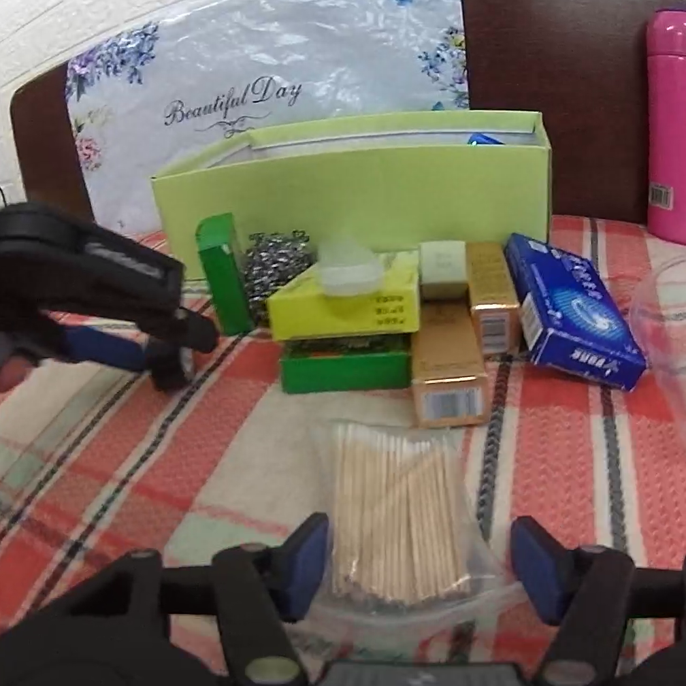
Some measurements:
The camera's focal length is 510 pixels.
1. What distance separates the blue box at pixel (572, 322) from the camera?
That's 22.7 cm.
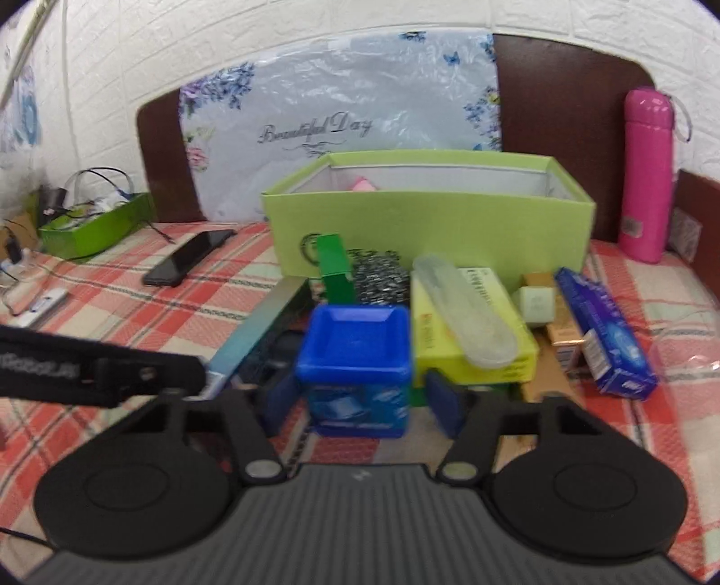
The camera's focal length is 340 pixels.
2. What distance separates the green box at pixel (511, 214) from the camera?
That's 22.7 cm.
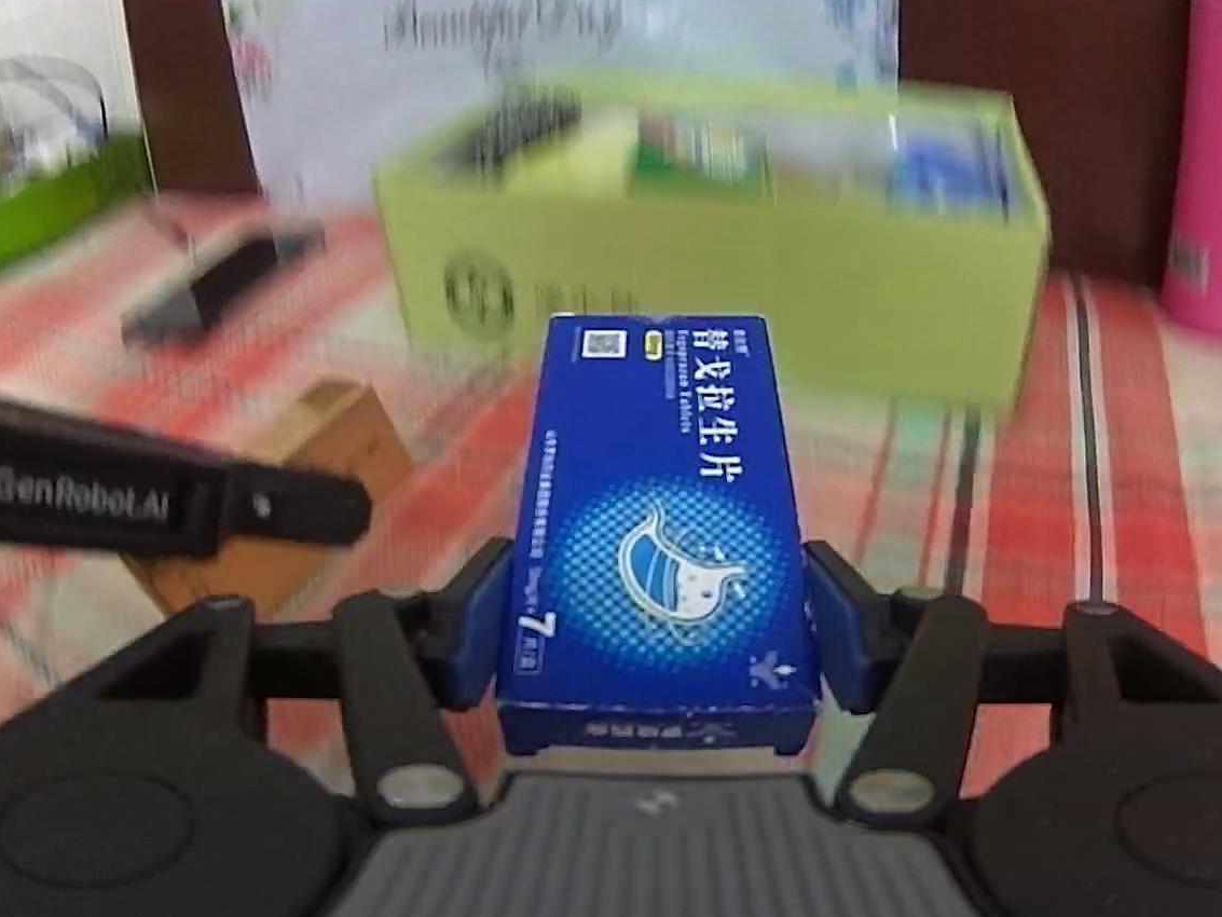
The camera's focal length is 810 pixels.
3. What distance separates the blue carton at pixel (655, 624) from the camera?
That's 12.3 cm.
